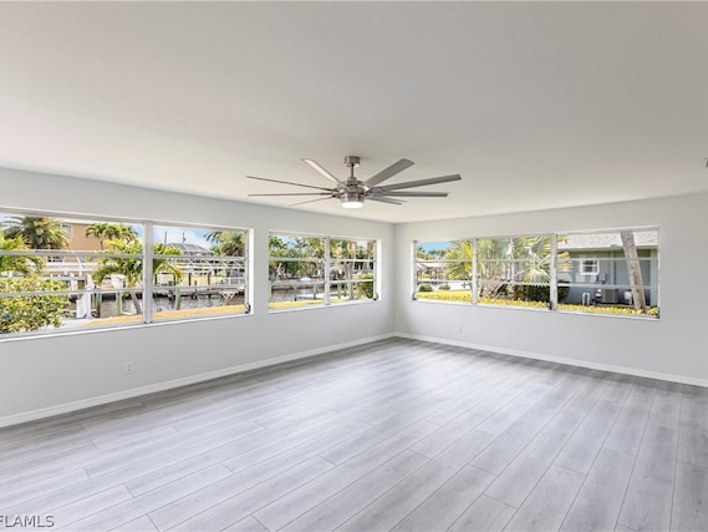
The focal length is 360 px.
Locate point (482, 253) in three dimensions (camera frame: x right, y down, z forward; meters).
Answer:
(2.39, -0.23, 6.69)

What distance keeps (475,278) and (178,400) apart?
5.14 m

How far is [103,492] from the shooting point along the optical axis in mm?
2491

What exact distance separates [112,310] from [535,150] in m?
4.74

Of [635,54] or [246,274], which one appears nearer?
[635,54]

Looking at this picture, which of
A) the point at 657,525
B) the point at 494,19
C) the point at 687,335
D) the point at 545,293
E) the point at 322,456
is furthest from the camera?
the point at 545,293

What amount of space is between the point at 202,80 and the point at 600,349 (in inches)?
234

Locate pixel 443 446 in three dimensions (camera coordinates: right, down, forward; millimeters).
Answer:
(764, 1531, 3068)

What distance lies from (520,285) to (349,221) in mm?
3273

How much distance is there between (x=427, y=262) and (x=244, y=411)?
190 inches

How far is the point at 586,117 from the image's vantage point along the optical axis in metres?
2.23

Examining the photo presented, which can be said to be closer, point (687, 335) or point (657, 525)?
point (657, 525)

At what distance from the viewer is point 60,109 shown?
7.34 feet

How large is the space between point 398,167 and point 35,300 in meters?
3.98

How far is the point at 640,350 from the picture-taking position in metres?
4.91

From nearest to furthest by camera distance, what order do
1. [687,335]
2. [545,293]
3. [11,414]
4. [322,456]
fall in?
[322,456] < [11,414] < [687,335] < [545,293]

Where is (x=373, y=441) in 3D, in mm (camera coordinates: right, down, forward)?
(178, 1528, 3166)

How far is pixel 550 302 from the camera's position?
579 cm

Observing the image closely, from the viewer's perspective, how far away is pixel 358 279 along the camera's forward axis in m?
7.25

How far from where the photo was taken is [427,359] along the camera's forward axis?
19.2 ft

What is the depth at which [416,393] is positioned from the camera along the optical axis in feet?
14.3

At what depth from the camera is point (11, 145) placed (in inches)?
114

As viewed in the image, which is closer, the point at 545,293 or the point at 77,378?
the point at 77,378
